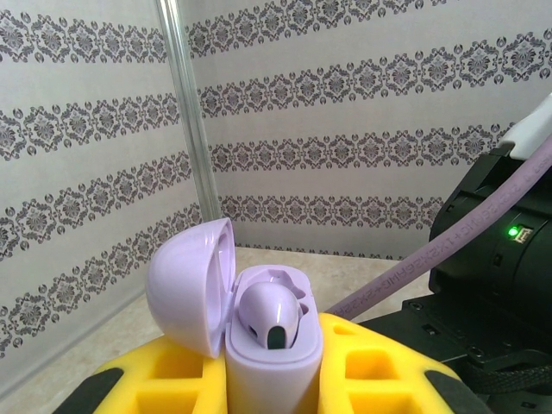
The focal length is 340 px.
(1) which one's actually smaller, the lilac earbud at (x=269, y=310) or the lid at (x=192, y=269)?
[A] the lilac earbud
[B] the lid
Solution: [A] the lilac earbud
(2) What displacement of the lilac charging case at (x=194, y=291), in camera-frame left/right, up/down and forward/back, would make it coincide with the lid at (x=192, y=269)?
Solution: 1 mm to the left, then 3 mm up, then 3 mm forward.
